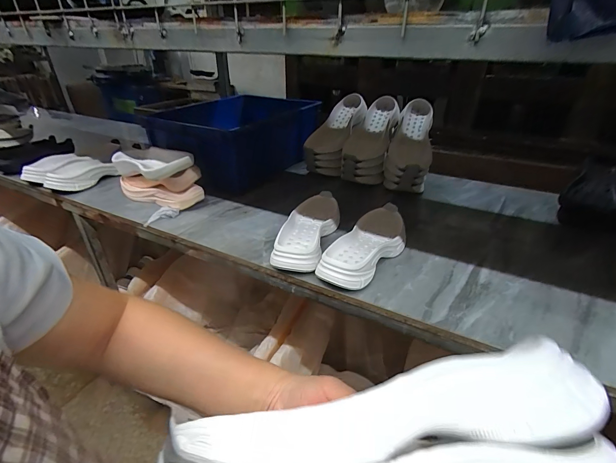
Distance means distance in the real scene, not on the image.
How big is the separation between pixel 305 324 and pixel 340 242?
0.437 meters

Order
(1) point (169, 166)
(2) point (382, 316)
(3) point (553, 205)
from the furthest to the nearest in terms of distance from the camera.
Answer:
(3) point (553, 205), (1) point (169, 166), (2) point (382, 316)

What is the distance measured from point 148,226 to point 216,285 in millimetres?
597

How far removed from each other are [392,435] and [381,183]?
2.591ft

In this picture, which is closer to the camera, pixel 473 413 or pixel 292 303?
pixel 473 413

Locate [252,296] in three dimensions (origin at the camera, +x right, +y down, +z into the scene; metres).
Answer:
(-0.252, 0.294, 1.441)

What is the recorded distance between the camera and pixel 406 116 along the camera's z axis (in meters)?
0.874

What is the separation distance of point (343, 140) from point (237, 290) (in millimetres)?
874

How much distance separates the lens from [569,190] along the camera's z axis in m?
0.731

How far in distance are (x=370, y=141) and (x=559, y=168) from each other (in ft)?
3.203

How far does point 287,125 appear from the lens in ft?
3.372

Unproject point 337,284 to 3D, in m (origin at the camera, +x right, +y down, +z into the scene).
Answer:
(0.048, 0.086, 0.514)

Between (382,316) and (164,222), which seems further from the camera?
(164,222)

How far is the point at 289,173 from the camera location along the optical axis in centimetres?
100.8

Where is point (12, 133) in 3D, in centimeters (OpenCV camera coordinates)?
(-110.4, -36.4, 118.3)

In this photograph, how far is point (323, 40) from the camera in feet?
1.120

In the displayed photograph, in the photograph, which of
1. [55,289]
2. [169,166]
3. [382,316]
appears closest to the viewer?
[55,289]

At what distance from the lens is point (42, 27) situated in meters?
0.558

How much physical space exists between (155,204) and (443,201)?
74.9cm

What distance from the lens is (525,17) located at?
0.268m

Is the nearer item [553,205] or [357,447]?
[357,447]

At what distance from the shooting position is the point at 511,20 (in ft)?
0.895

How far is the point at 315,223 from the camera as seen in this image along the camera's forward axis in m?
0.687
